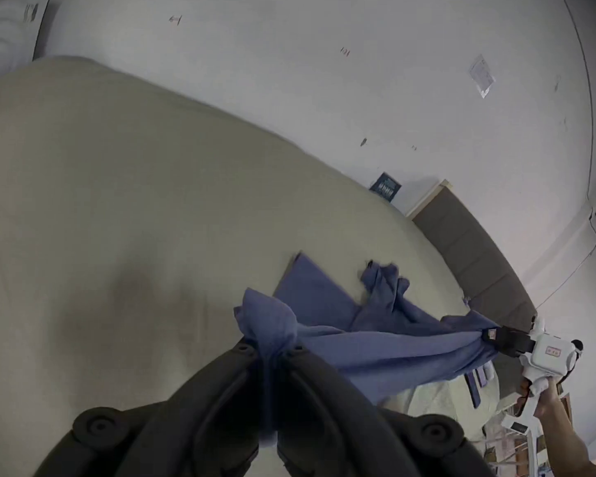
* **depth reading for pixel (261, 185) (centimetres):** 51.6
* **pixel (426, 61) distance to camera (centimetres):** 77.3
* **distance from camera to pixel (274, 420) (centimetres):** 8.6
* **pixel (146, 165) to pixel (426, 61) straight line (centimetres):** 119.7
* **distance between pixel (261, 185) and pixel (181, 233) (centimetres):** 26.4
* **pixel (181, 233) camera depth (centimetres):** 29.1
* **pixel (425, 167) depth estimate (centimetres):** 119.3
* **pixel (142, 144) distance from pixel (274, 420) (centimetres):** 48.4
